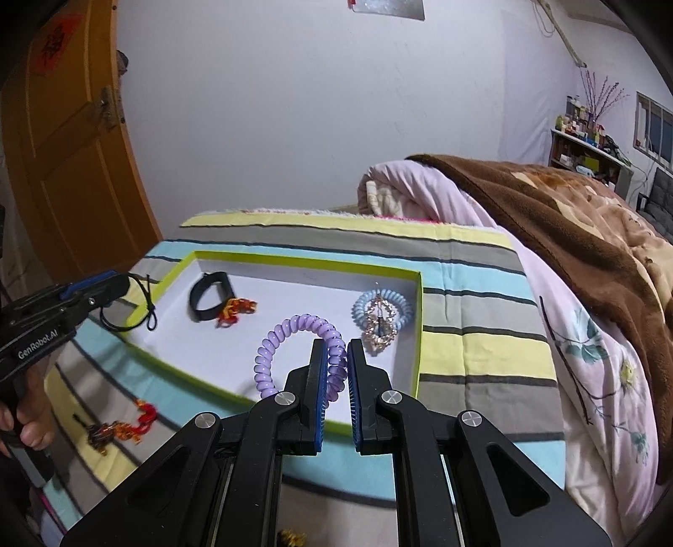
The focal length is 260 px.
At what distance from the camera does the spot at pixel (478, 329) appear? Give it in millimetres. Number only. Answer: 211
If you measured straight from the spot at pixel (478, 329) to the spot at pixel (242, 137) with a ruler, what would you get? Give it in millimetres. Number only. Answer: 1231
Depth to the spot at pixel (404, 138), please. Give it in millimetres. Number only. Answer: 1193
Looking at this photo, is the spot at pixel (257, 271) or the spot at pixel (491, 366) farther from where the picture was taken? Answer: spot at pixel (257, 271)
Q: distance between the spot at pixel (250, 334) and the spot at pixel (404, 138)? Give it in millimetres. Number only. Answer: 1338
What's the range from the camera to the spot at pixel (242, 137)? Give it in millimetres. Number only. Answer: 1030
What's the spatial distance between the spot at pixel (257, 271) and the spot at pixel (491, 366)? Give it in millimetres. Number only. Answer: 260
